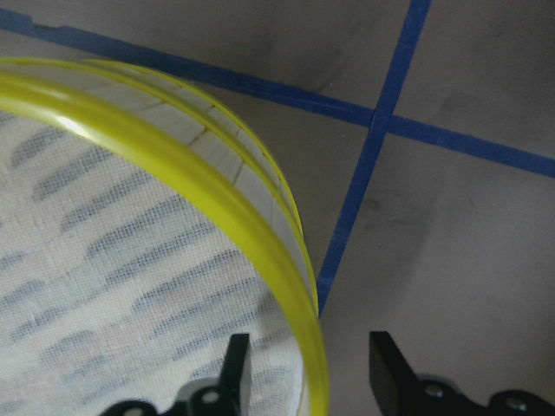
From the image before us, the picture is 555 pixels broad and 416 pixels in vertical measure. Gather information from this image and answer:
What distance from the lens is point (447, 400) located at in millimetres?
105

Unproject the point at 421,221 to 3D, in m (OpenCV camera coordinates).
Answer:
(0.083, 0.010, 0.241)

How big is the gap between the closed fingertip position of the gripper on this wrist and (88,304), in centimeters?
9.1

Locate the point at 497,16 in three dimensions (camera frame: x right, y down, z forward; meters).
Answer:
(0.109, -0.097, 0.203)

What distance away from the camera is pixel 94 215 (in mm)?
148

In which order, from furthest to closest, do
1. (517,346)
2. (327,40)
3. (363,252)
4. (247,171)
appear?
1. (517,346)
2. (363,252)
3. (327,40)
4. (247,171)

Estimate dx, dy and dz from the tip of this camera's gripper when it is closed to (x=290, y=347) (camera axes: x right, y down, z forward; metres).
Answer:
(-0.008, -0.002, 0.005)

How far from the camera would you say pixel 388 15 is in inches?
7.98

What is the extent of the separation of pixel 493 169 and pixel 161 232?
0.615 ft

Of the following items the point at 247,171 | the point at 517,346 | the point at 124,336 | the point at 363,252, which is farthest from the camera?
the point at 517,346

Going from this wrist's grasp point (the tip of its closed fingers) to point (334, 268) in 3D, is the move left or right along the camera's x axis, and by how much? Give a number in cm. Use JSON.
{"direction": "right", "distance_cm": 2.2}

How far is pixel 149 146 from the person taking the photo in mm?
103

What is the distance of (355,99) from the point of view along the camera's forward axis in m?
0.217

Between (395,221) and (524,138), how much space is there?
0.084m

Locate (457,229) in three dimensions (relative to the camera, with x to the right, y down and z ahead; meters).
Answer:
(0.106, 0.014, 0.243)

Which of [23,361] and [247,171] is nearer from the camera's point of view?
[247,171]

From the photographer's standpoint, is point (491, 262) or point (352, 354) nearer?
point (491, 262)

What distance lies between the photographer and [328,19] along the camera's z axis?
8.01 inches

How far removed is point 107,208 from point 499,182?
0.209 metres

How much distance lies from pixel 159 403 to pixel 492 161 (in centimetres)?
21.4

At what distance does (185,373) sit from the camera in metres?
0.172

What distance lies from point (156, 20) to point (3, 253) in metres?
0.131

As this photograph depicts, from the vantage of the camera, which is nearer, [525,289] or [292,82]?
[292,82]

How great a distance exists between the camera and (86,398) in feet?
0.580

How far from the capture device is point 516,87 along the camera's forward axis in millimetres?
215

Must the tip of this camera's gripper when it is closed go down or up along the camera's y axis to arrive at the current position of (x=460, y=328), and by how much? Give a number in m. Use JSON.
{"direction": "down", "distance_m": 0.022}

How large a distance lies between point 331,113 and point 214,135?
0.099 m
